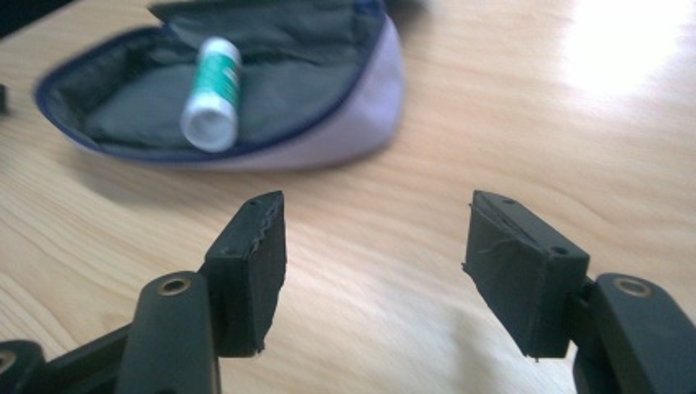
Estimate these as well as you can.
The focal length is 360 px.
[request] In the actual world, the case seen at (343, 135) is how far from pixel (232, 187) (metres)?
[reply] The distance is about 0.068 m.
